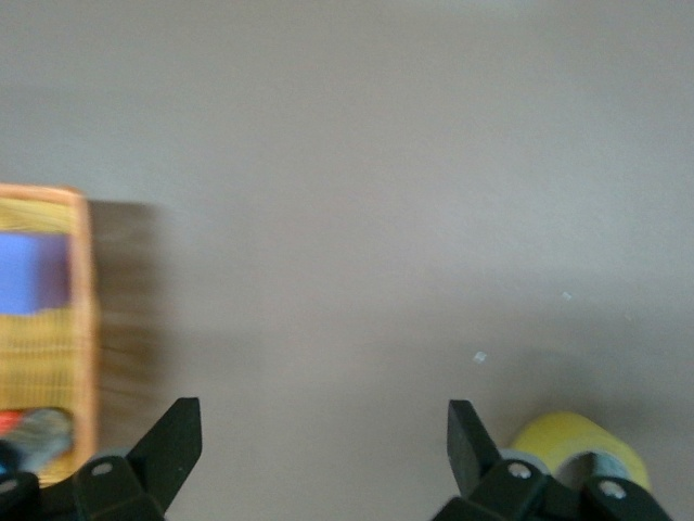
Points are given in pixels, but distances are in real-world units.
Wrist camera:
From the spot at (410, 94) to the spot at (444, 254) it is 6.0 inches.
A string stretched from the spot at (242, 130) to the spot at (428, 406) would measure 12.3 inches.
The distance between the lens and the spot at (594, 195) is 15.8 inches.
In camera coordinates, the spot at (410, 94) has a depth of 15.3 inches.
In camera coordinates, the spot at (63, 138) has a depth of 14.7 inches.
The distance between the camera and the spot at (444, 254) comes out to 15.7 inches.
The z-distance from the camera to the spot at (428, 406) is 15.9 inches.
